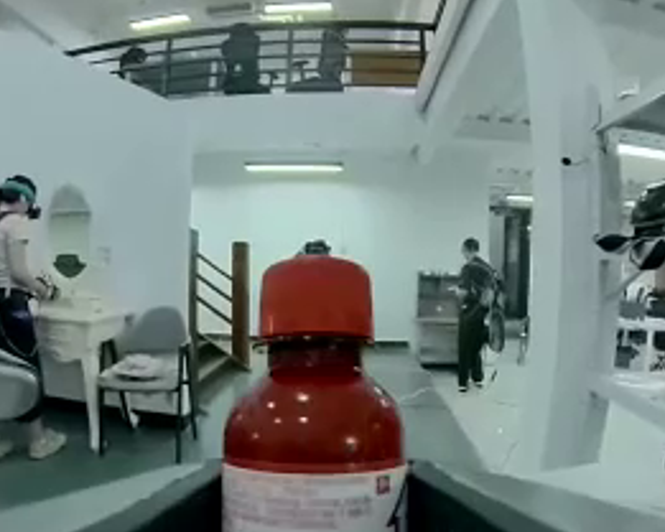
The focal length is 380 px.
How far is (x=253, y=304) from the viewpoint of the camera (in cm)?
465.9

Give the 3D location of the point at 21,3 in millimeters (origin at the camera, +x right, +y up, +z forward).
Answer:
(-5170, 4502, 4694)

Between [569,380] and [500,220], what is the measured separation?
5.201 metres

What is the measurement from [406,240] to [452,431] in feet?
9.835

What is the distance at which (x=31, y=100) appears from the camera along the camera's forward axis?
2.326m

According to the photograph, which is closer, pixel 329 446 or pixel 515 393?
pixel 329 446

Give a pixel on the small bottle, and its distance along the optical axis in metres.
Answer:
(314, 520), 0.069 metres

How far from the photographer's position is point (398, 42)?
12.902 feet

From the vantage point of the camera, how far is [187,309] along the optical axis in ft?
7.741

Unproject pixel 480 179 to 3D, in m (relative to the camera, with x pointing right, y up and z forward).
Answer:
(1.994, 1.176, 5.002)

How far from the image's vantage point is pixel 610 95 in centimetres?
114.6

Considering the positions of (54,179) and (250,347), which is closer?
(54,179)

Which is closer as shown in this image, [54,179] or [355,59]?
[54,179]

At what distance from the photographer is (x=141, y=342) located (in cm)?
218.2

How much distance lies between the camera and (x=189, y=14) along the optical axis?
20.972 ft

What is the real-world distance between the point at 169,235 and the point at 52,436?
145.0 centimetres

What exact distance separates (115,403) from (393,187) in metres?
4.091

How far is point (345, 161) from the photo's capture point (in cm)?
510.2
